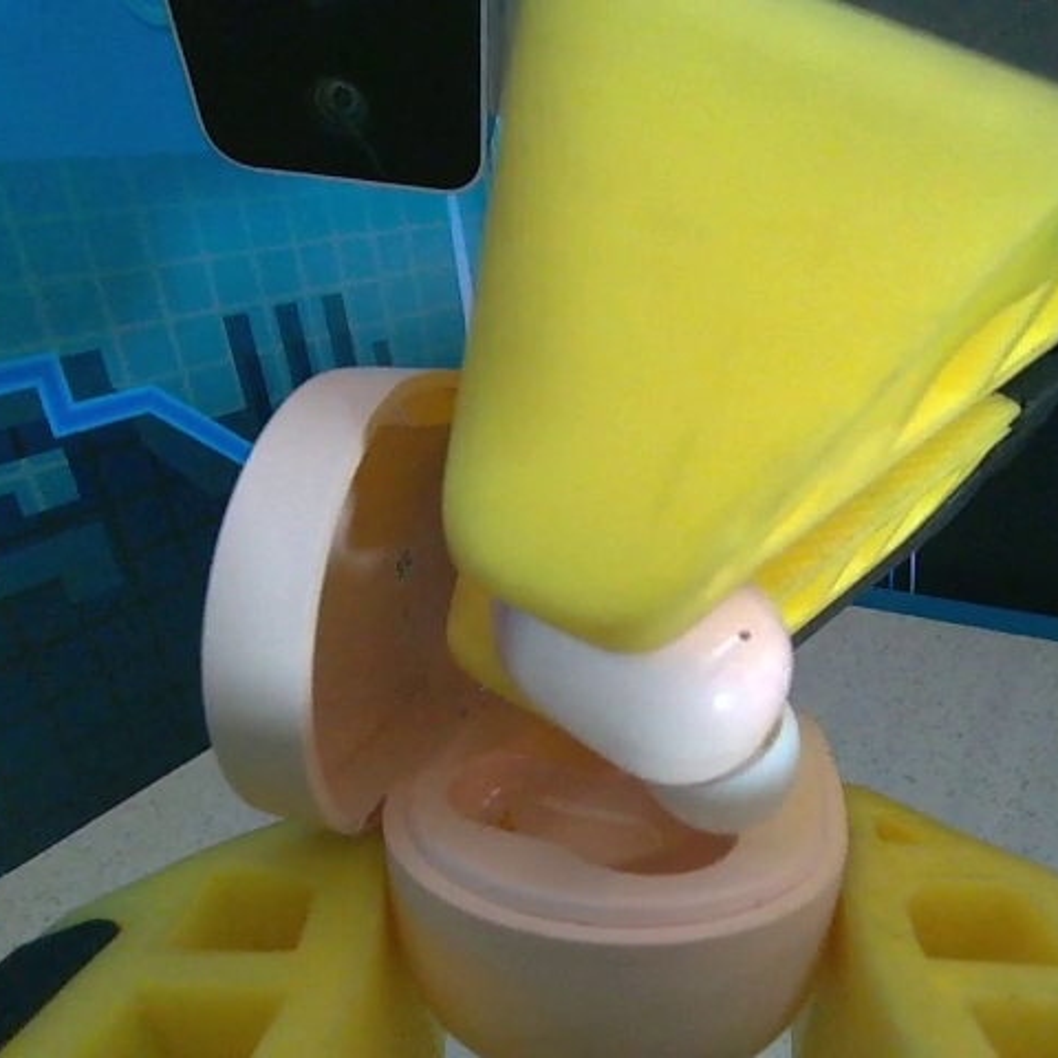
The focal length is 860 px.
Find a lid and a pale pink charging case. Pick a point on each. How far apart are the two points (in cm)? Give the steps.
Lid: pixel (333, 684), depth: about 6.1 cm
Pale pink charging case: pixel (574, 924), depth: about 5.6 cm
Offset across the image: about 2.3 cm
Depth offset = 6.1 - 5.6 = 0.5 cm
Distance = sqrt(offset across the image^2 + depth offset^2) = sqrt(2.3^2 + 0.5^2) = 2.4 cm
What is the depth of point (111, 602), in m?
0.559
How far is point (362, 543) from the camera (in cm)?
6.1
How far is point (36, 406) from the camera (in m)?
0.509
